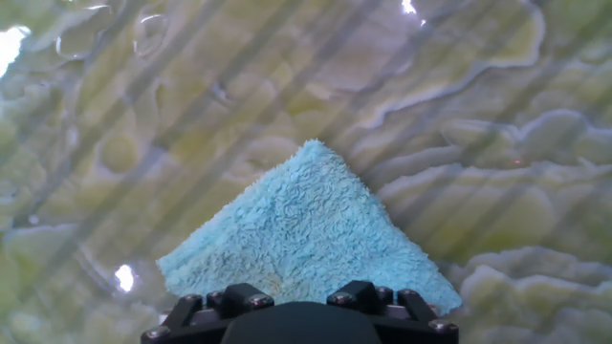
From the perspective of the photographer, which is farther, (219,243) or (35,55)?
(35,55)

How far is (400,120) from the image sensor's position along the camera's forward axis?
0.296 meters

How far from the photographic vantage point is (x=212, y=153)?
0.993ft

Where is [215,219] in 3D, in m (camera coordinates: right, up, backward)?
(-0.063, -0.035, -0.294)

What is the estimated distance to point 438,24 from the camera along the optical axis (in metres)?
0.292

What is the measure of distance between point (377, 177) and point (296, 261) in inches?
3.11

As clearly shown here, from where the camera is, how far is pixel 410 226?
0.976 ft

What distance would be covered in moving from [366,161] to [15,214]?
253 mm

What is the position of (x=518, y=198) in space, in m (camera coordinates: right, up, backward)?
(0.142, -0.020, -0.293)

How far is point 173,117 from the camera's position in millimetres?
303

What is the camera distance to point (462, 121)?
0.963ft

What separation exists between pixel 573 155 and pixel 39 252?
14.85 inches

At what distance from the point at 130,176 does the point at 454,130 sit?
227mm

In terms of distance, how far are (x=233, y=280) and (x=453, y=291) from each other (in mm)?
145

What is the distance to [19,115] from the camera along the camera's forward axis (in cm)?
30.8

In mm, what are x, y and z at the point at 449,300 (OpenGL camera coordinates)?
(92, -86, -282)

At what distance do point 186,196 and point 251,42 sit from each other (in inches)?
4.59

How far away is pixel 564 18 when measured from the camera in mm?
288

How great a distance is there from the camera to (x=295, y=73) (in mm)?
298
